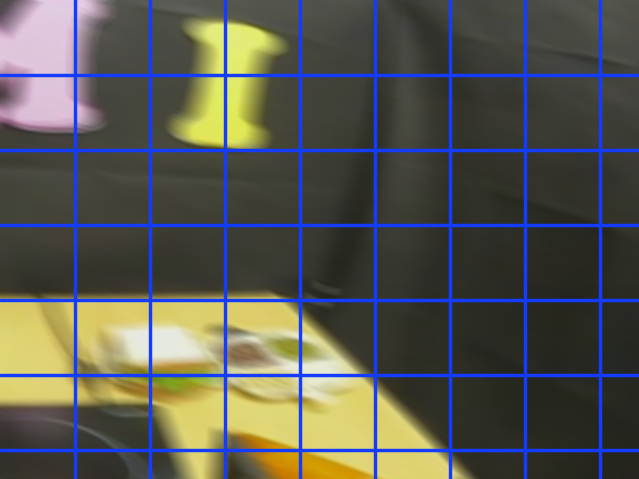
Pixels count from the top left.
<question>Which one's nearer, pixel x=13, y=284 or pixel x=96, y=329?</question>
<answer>pixel x=96, y=329</answer>
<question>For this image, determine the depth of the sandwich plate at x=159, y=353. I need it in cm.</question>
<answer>approximately 49.2 centimetres</answer>
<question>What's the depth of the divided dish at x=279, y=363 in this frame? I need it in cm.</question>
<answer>approximately 59.8 centimetres</answer>
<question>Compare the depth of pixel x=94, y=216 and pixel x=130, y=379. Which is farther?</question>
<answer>pixel x=94, y=216</answer>
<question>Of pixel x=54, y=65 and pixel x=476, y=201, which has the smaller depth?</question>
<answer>pixel x=54, y=65</answer>
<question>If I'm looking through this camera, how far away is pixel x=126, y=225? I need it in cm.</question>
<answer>approximately 77.1 centimetres</answer>
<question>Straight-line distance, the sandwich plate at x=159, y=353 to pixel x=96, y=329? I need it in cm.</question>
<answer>approximately 15.9 centimetres</answer>
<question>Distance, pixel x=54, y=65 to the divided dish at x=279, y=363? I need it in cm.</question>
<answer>approximately 57.3 centimetres</answer>
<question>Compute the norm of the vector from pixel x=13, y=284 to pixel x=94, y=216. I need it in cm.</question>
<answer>approximately 19.3 centimetres</answer>
